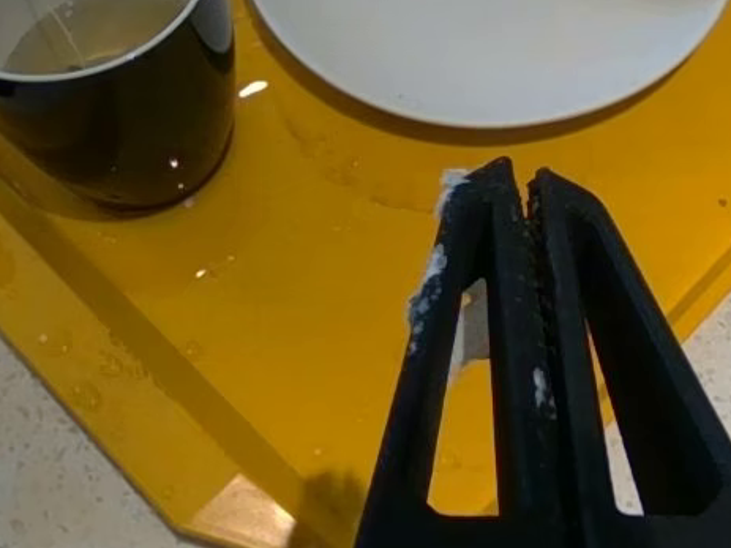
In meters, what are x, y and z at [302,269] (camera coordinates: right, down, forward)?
(-0.021, -0.002, 0.366)

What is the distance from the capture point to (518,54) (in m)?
0.39

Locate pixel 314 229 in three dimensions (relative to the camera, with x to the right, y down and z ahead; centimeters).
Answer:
(-1.7, -1.6, 37.3)

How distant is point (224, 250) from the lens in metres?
0.37

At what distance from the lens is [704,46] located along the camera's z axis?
0.40m

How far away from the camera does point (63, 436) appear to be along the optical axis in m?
0.35

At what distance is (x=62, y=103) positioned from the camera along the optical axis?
30.2 centimetres

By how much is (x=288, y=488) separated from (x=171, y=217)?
0.11 m

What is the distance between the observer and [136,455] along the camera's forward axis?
31.3 cm

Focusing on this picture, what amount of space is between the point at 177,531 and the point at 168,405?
0.125ft

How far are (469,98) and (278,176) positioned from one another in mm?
76

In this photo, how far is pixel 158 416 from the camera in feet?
1.04

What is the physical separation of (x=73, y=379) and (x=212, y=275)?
6.4cm

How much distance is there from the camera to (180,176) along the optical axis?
14.29 inches

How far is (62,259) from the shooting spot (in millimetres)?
360

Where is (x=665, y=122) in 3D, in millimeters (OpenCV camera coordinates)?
(114, -58, 385)

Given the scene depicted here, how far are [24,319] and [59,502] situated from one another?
59 mm
